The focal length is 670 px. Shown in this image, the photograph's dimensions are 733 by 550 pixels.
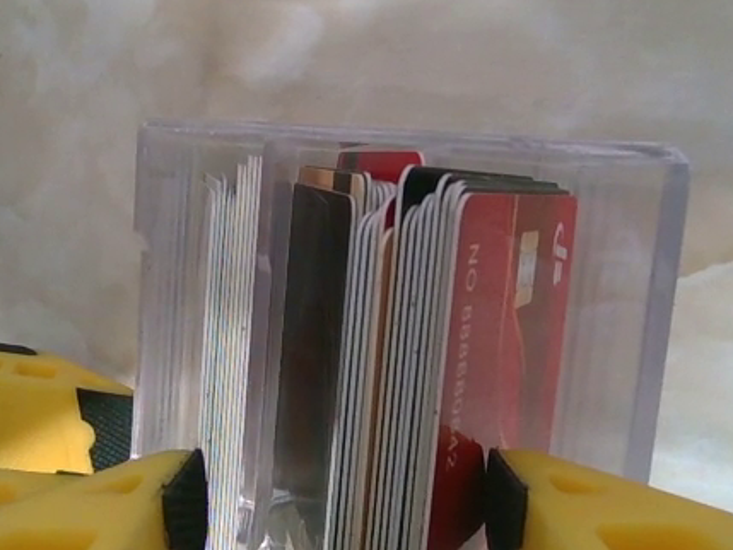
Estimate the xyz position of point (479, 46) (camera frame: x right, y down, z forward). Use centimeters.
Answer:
(2.6, -5.3, 15.4)

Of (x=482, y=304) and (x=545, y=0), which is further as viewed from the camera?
(x=545, y=0)

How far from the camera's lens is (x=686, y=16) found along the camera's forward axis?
140mm

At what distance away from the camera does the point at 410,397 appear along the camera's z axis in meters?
0.088

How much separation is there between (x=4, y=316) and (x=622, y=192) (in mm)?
187

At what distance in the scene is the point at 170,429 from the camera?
0.188 m

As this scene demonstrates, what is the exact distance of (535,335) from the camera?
0.106 meters

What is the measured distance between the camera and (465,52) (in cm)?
15.6

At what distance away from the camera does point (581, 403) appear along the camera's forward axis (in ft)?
0.516

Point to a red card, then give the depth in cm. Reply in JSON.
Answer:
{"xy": [521, 308], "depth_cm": 10.1}

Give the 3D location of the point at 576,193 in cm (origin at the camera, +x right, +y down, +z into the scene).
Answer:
(4.7, -1.8, 15.2)

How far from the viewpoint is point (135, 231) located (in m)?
0.192

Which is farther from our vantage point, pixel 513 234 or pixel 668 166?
pixel 668 166

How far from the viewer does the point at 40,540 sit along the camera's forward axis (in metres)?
0.071

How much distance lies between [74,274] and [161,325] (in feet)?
0.115

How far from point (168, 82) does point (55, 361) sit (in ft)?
0.265

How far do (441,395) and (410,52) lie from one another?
9.9cm

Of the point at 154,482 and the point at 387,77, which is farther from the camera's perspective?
the point at 387,77
